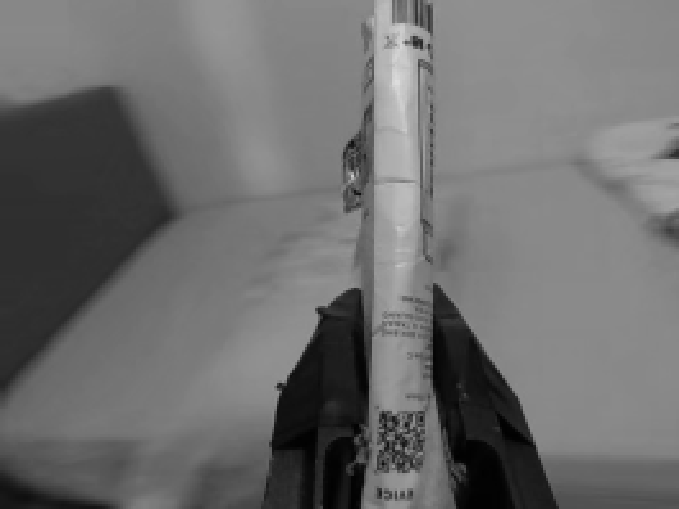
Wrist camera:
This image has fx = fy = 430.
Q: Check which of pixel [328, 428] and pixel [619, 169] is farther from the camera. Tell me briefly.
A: Pixel [619, 169], it's more distant.
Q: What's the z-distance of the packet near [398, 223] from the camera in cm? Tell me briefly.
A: The packet near [398, 223] sits about 8.2 cm away.
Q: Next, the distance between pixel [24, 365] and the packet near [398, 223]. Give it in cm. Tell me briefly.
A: About 107.2 cm.
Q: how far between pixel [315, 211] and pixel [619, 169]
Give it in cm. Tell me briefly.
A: Just about 65.8 cm.
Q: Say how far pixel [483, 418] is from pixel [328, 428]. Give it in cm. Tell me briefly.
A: I'd say 2.4 cm.
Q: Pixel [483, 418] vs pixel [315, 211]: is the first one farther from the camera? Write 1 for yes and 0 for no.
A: 0
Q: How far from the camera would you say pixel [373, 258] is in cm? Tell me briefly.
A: 8.3 cm.
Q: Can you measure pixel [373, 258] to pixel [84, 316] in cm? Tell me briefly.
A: Straight line: 107.9 cm.
